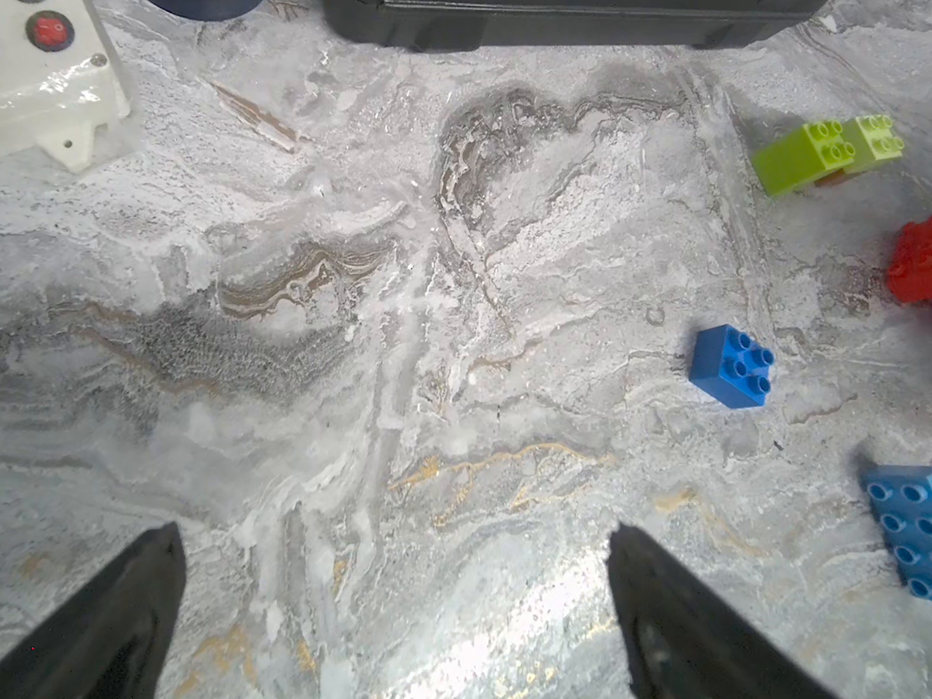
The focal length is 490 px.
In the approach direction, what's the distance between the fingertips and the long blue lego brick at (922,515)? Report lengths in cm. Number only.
11.9

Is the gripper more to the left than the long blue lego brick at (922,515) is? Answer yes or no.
Yes

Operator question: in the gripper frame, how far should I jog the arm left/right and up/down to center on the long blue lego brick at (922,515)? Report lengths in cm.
28.4 right, 13.7 down

